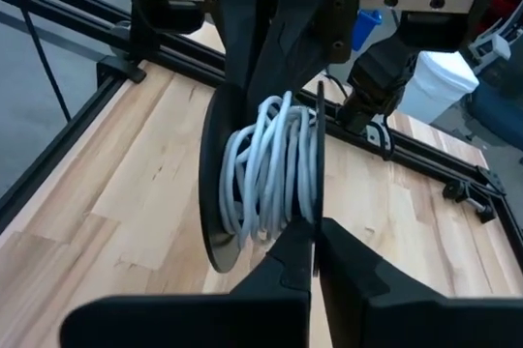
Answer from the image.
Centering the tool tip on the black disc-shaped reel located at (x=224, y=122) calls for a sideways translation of 33 mm to the left.
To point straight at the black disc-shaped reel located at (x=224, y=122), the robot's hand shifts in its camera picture up.
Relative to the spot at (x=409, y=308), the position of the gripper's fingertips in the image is higher.
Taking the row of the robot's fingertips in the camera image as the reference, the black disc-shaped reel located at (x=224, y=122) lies above it.
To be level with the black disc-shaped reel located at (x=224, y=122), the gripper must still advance 18 mm.
